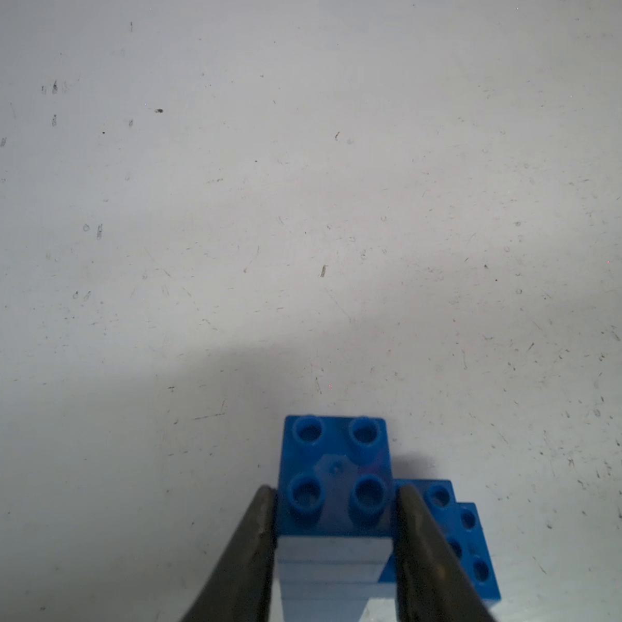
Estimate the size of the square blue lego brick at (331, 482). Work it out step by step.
True size ≈ 3.0 cm
Opposite edges: (278, 482), (392, 482)
Size in pixels = 392 − 278 = 114 px
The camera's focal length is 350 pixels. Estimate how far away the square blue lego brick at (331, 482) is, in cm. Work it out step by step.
Depth = focal length × true size ÷ size in pixels = 350 × 3.0 ÷ 114 = 9.2 cm
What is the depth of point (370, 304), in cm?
22.0
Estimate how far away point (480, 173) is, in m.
0.256
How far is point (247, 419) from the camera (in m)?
0.196
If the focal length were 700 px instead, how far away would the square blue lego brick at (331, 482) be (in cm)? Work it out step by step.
Depth = focal length × true size ÷ size in pixels = 700 × 3.0 ÷ 114 = 18.4 cm
